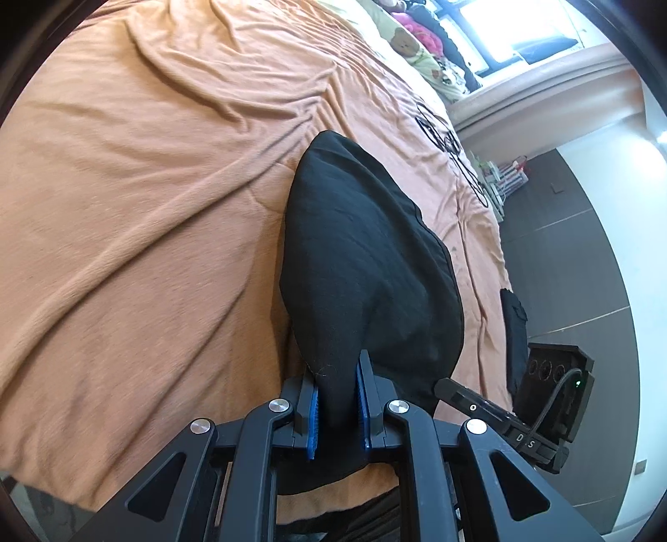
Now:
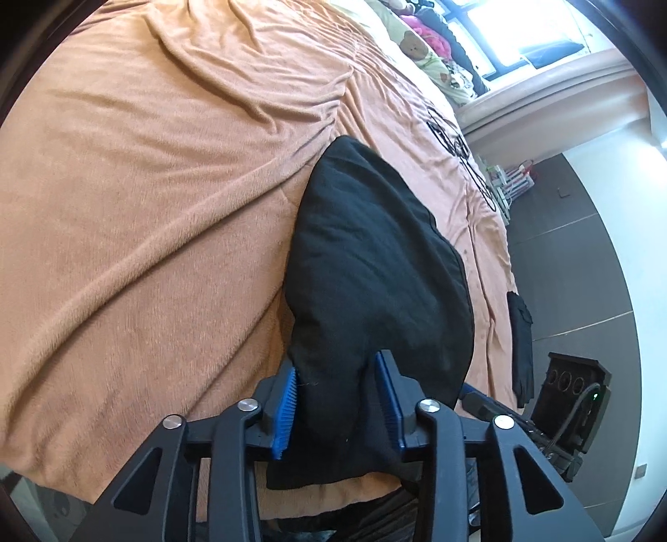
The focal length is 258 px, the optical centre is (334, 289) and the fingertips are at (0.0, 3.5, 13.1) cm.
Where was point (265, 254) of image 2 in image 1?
[227, 257]
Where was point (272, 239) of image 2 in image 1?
[237, 240]
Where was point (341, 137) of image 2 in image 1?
[324, 131]
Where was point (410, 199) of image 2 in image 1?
[396, 192]
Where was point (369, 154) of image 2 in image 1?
[354, 147]
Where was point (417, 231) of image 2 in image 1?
[403, 222]
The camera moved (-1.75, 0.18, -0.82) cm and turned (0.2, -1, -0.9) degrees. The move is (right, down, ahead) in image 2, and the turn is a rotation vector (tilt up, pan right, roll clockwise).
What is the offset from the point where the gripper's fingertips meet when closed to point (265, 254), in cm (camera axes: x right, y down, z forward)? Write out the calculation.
In image 1: (227, 257)
Lens distortion: too large to triangulate
Estimated depth ≈ 14.2 cm
Right of the camera = (x - centre x) · depth / focal length = (265 - 334) · 14.2 / 258 = -3.8 cm
Down from the camera = (y - centre y) · depth / focal length = (254 - 289) · 14.2 / 258 = -1.9 cm
From the fingertips = (right, down, depth) - fingertips = (-3.8, -1.9, 14.2) - (0.0, 3.5, 13.1) = (-3.8, -5.4, 1.1) cm
Between the fingers? no
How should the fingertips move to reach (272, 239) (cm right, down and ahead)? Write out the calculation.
In image 1: (237, 240)
Lens distortion: too large to triangulate
Estimated depth ≈ 14.9 cm
Right of the camera ≈ -3.7 cm
Down from the camera ≈ -3.0 cm
From the fingertips = (right, down, depth) - fingertips = (-3.7, -3.0, 14.9) - (0.0, 3.5, 13.1) = (-3.7, -6.5, 1.8) cm
Between the fingers? no
